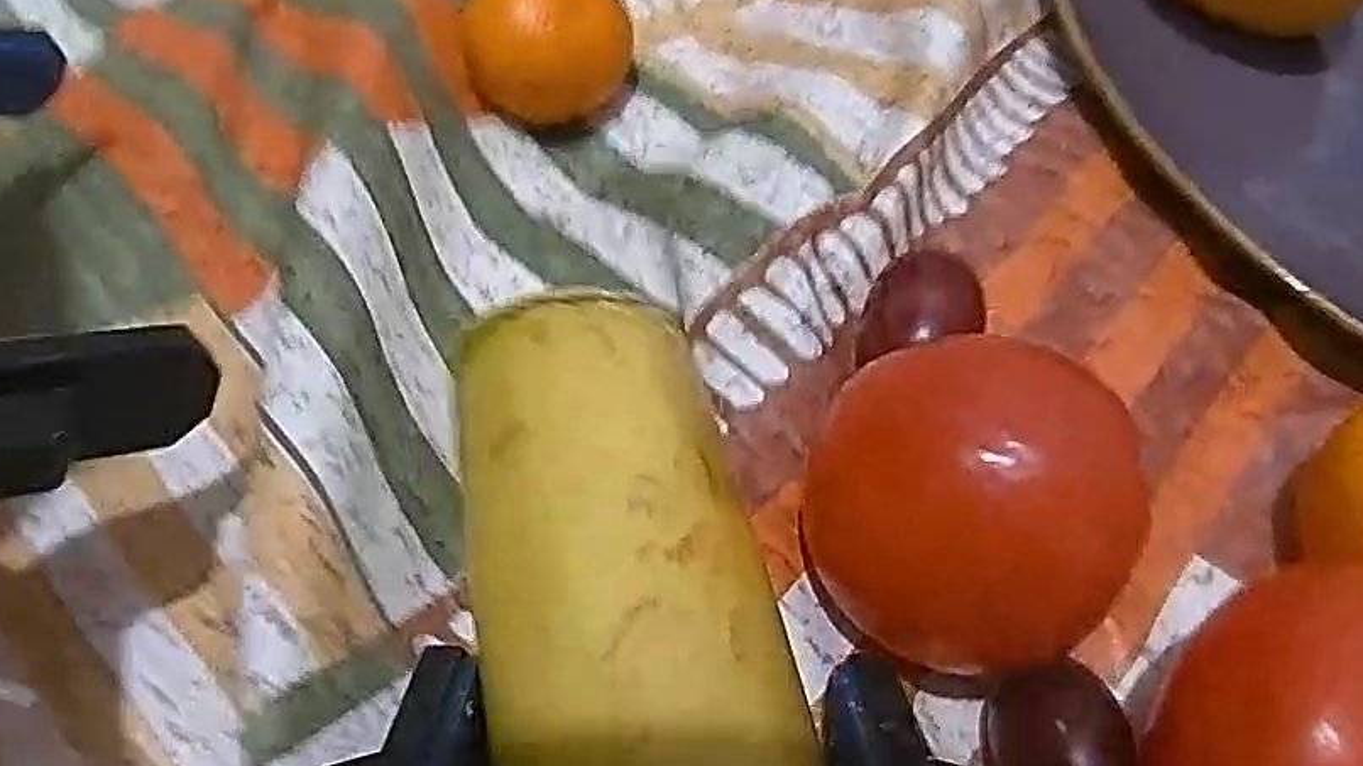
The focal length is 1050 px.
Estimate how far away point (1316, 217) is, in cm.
17.1
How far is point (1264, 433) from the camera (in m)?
0.16
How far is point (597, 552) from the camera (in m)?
0.10
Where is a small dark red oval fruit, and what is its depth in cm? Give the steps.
Position in the image: (925, 296)
Opposite edges: (862, 315), (979, 282)
Size in pixels = sqrt((979 - 862)^2 + (315 - 282)^2) = 122 px
Physical size ≈ 1.9 cm
Depth = focal length * physical size / size in pixels = 1050 * 1.9 / 122 = 16.4 cm
